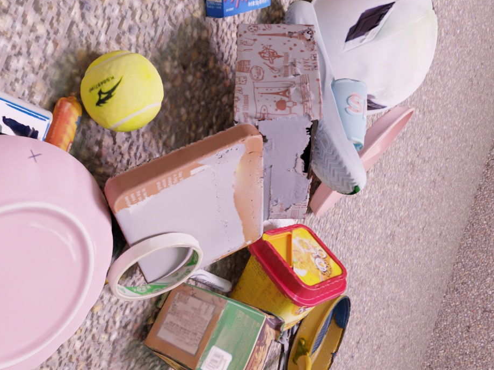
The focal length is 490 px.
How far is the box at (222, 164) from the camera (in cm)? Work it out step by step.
Edges: (317, 62), (141, 271)
Actual span ≈ 26.5 cm
Apparent span = √((317 − 141)² + (271 − 62)²) = 273 px
Depth = focal length × actual span ÷ apparent span = 490 × 26.5 ÷ 273 = 47.6 cm
